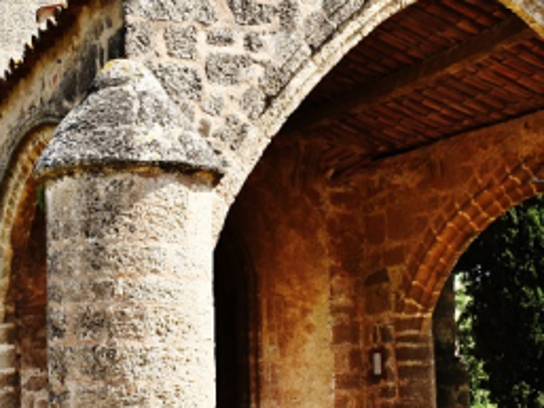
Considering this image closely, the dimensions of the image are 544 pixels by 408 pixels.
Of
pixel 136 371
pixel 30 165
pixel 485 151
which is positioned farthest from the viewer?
pixel 485 151

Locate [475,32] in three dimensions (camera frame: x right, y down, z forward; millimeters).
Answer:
(1533, -1306, 8947)

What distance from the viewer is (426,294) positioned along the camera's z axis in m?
11.5

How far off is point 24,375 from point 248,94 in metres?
3.98

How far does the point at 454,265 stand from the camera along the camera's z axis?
11.4 m

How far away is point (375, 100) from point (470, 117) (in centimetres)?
124

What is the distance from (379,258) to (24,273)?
3.81 meters

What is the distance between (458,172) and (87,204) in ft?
18.4

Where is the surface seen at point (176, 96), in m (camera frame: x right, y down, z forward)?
(-0.55, -0.62, 6.67)

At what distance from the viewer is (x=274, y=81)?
6953 millimetres

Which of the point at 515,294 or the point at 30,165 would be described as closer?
the point at 30,165

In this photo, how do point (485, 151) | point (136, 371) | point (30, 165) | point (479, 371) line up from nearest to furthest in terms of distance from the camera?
1. point (136, 371)
2. point (30, 165)
3. point (485, 151)
4. point (479, 371)

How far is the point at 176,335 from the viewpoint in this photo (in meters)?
6.20

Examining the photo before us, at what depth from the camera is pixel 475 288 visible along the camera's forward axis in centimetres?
1282

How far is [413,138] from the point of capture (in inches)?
447

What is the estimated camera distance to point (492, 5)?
8.53 meters

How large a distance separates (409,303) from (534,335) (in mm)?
1679

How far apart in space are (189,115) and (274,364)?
5.05 meters

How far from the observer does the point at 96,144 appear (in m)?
6.14

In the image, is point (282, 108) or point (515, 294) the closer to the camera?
point (282, 108)

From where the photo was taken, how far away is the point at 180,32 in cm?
672

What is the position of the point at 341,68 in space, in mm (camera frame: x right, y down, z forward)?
(591, -1162, 9998)
